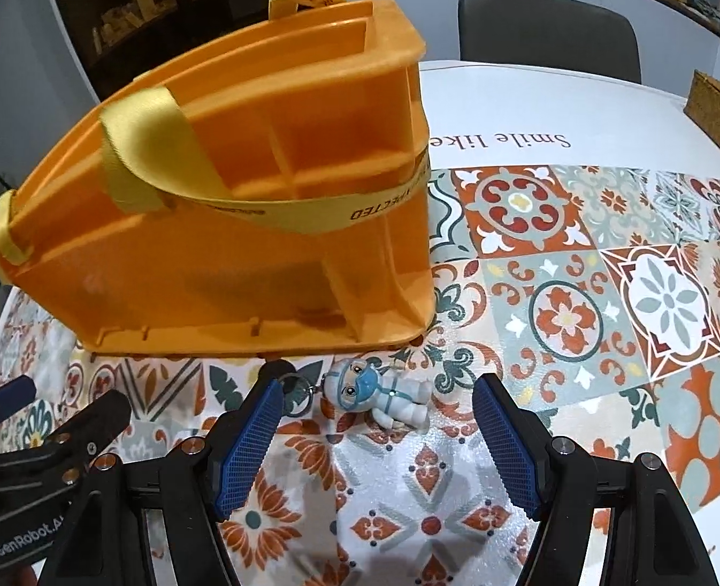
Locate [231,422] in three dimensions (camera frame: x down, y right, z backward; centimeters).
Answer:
(3.8, -3.9, -8.8)

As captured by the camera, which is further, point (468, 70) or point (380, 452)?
point (468, 70)

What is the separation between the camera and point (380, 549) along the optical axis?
0.401 feet

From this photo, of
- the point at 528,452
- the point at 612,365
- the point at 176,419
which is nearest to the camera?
the point at 528,452

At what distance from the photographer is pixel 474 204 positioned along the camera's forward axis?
230 millimetres

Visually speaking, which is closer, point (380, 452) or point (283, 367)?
point (380, 452)

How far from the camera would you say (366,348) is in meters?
0.176

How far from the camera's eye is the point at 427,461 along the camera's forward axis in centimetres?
14.3

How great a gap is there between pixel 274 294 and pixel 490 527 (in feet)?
0.512

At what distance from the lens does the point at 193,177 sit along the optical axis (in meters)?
0.073

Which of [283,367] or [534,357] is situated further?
[283,367]

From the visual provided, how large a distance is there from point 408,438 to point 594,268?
0.164m

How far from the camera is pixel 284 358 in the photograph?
0.617 ft

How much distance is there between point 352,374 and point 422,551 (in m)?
0.095

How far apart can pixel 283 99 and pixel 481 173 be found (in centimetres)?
22.6

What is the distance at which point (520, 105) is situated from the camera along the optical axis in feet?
1.019

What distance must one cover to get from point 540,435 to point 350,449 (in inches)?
4.04

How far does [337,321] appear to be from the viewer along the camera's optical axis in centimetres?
17.4

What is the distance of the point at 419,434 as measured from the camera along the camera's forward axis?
0.498 feet

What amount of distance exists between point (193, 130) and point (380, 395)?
129mm

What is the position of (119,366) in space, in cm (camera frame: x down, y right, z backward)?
(5.8, -19.4, -20.9)

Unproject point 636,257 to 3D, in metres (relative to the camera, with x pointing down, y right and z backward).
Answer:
(-0.027, 0.202, -0.178)

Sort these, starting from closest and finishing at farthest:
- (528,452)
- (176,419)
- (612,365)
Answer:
1. (528,452)
2. (612,365)
3. (176,419)
